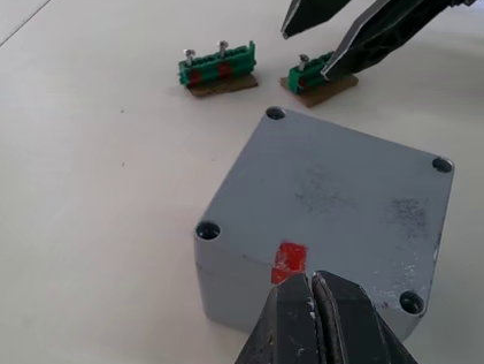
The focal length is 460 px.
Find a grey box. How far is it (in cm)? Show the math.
Pixel: (316, 195)
Edges: (211, 204), (434, 268)
Apparent size = √((434 - 211)² + (268 - 204)²) = 232 px
True size ≈ 7.7 cm
Distance = focal length · true size / apparent size = 460 · 7.7 / 232 = 15.3 cm
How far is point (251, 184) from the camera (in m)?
0.162
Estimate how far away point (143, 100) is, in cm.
27.0
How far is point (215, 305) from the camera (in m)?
0.175
